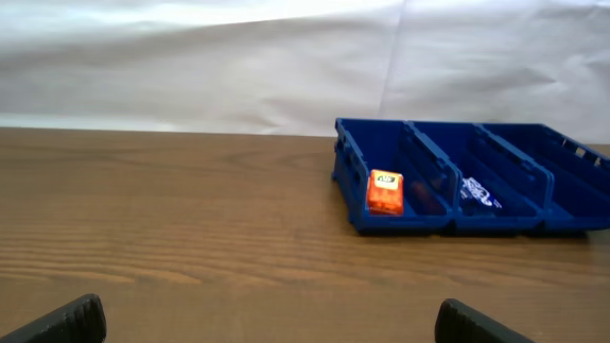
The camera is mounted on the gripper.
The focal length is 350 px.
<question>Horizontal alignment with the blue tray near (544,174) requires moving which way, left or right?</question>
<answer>For the blue tray near (544,174), it's right.</answer>
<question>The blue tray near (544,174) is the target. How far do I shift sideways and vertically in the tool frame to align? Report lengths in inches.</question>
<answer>Move 11.0 in right and 2.7 in down.</answer>
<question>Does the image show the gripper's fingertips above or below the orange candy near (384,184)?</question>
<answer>In the image, the gripper's fingertips are below the orange candy near (384,184).</answer>
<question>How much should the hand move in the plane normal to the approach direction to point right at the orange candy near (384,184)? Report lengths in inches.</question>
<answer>Go 4.7 in right and 3.7 in down.</answer>
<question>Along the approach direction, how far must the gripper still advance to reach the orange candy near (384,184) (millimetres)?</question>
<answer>The orange candy near (384,184) is 294 mm ahead.</answer>
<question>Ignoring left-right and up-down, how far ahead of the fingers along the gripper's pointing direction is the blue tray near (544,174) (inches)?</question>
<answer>The blue tray near (544,174): 10.9 in.</answer>
